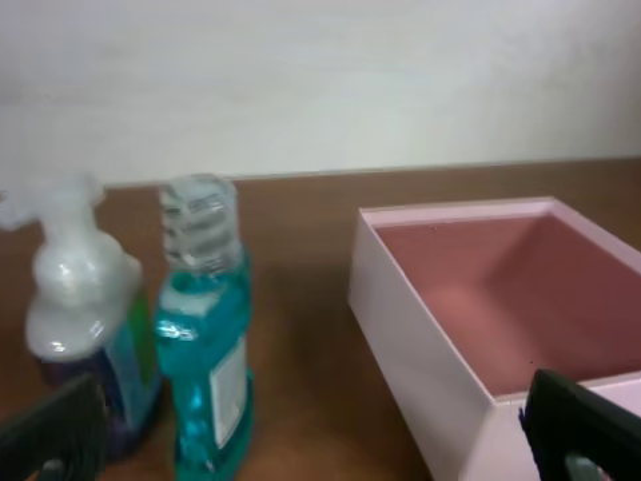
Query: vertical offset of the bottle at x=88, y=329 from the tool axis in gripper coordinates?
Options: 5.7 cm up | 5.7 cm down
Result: 5.7 cm down
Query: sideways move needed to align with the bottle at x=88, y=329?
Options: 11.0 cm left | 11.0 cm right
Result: 11.0 cm left
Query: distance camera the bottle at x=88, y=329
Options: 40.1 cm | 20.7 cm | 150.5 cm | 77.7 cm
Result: 20.7 cm
